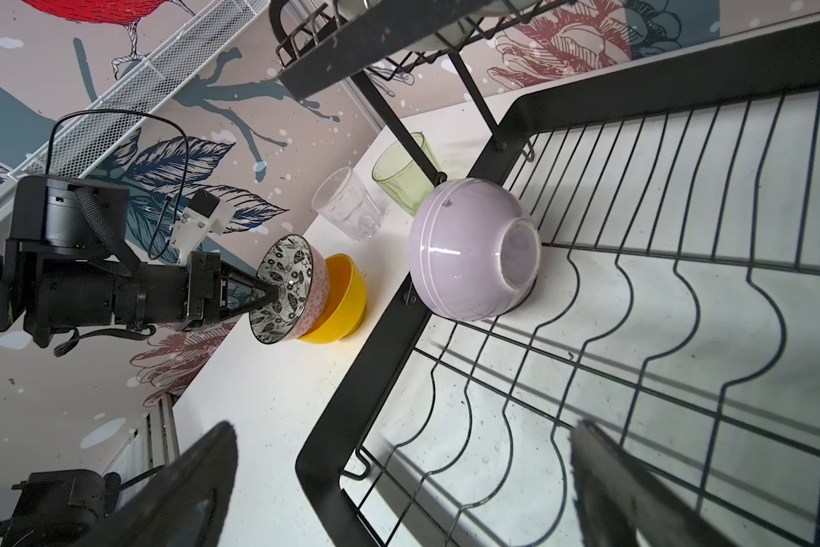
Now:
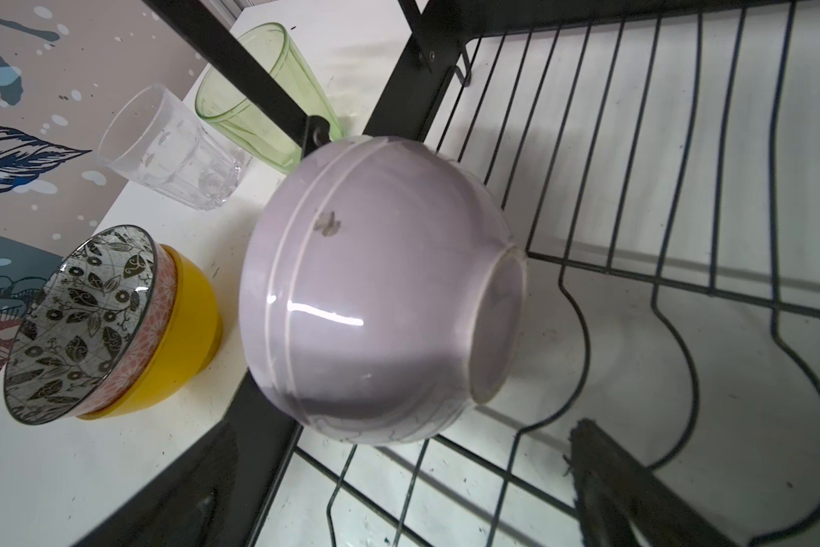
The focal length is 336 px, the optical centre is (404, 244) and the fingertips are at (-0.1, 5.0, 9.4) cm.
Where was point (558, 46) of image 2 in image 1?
[583, 136]
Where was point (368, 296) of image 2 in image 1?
[461, 242]
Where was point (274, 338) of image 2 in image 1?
[424, 264]
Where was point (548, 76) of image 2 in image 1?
[575, 154]
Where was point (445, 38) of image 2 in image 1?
[514, 135]
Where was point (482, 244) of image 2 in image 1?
[508, 218]
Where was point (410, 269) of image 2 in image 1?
[477, 225]
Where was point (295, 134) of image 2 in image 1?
[431, 178]
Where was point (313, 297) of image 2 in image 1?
[438, 244]
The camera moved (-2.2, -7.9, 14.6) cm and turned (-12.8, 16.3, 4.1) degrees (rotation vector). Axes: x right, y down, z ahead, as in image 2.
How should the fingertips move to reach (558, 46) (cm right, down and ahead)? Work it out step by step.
Same point in image 1: (583, 136)
Lens distortion: small
With the camera's turn undone = (583, 136) rotated by (12.8, -16.3, -4.1) degrees = (475, 52)
Shift in x = 475 - 558 = -83 px
Pixels from centre = 475 - 404 = 71 px
Depth = (focal length · move right - pixels from centre · move ahead) / shift = (336 · (-2.2) - 71 · 14.6) / (-83) = (-739.2 - 1036.6) / (-83) = -1775.8 / (-83) = 21.4 cm
Right of the camera ≈ 9.9 cm
Down from the camera ≈ -11.9 cm
From the fingertips = (right, down, depth) - fingertips = (9.9, -11.9, 21.4) - (-0.1, 5.0, 9.4) = (10.0, -16.9, 12.0) cm
Between the fingers? no
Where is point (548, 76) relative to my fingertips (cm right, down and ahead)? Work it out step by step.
Same point in image 1: (575, 154)
Lens distortion: small
With the camera's turn undone = (575, 154) rotated by (12.8, -16.3, -4.1) degrees = (467, 71)
Shift in x = 467 - 548 = -81 px
Pixels from centre = 467 - 404 = 63 px
Depth = (focal length · move right - pixels from centre · move ahead) / shift = (336 · (-2.2) - 63 · 14.6) / (-81) = (-739.2 - 919.8) / (-81) = -1659 / (-81) = 20.5 cm
Right of the camera ≈ 8.8 cm
Down from the camera ≈ -9.7 cm
From the fingertips = (right, down, depth) - fingertips = (8.8, -9.7, 20.5) - (-0.1, 5.0, 9.4) = (8.9, -14.7, 11.1) cm
Between the fingers? no
